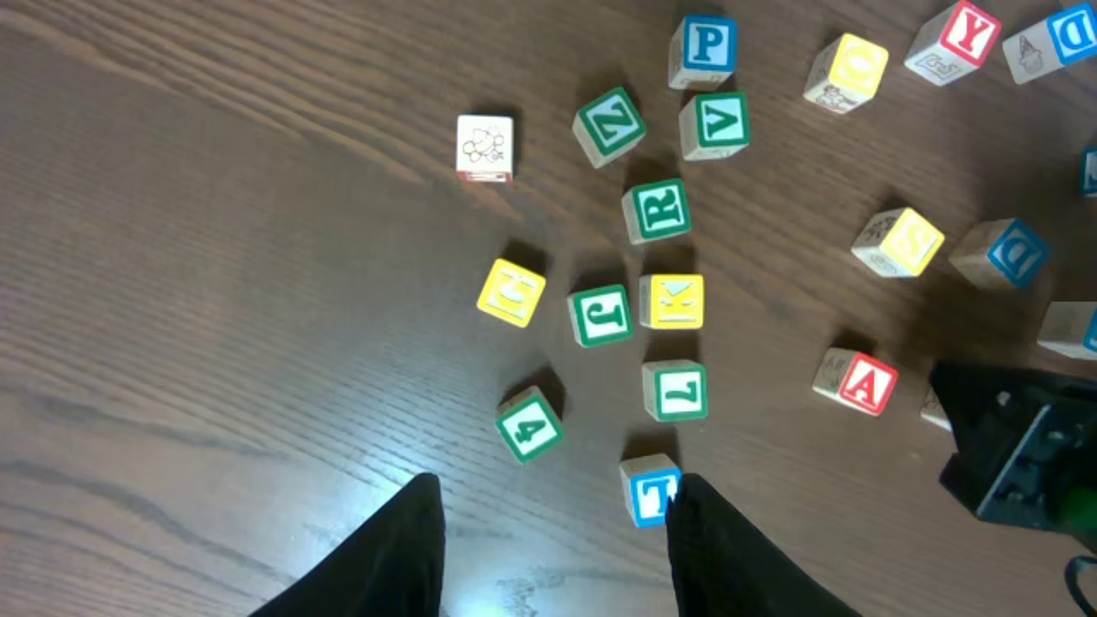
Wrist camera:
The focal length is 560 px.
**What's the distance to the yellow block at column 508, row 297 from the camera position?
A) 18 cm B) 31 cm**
B

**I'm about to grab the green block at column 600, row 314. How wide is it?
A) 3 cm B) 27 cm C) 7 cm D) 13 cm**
A

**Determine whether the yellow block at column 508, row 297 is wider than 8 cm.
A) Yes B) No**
B

